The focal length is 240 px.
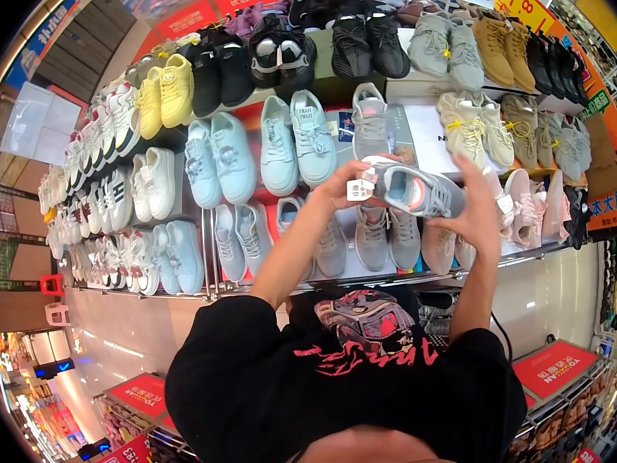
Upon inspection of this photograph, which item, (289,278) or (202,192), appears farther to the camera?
(202,192)

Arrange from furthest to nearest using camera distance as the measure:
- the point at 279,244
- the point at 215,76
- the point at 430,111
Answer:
the point at 430,111 → the point at 215,76 → the point at 279,244

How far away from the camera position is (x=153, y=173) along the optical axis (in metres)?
0.588

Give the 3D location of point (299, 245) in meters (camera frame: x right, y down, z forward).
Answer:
(-0.017, 0.025, 0.430)

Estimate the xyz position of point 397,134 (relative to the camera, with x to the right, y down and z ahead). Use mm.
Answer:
(228, -253, 548)

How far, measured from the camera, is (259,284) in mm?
407

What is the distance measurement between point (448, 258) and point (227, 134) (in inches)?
26.26

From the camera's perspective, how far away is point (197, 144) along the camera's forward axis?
0.541 metres

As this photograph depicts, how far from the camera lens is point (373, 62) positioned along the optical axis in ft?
1.511

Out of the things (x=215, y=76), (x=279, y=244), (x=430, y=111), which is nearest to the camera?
(x=279, y=244)

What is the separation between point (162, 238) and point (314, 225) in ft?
1.881

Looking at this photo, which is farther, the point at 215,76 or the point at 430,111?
the point at 430,111

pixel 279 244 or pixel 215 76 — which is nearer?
pixel 279 244

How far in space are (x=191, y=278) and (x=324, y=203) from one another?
521mm

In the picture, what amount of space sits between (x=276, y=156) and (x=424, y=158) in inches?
14.57

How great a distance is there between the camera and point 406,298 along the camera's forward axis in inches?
20.92

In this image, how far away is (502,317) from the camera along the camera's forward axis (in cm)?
117.2

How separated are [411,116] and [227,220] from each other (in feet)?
1.938

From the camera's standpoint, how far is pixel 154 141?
597mm

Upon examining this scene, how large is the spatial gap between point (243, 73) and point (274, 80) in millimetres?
89

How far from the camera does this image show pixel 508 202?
463 millimetres

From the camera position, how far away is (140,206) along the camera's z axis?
2.079 feet

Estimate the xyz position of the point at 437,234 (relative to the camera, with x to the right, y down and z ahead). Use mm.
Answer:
(349, 7, 576)
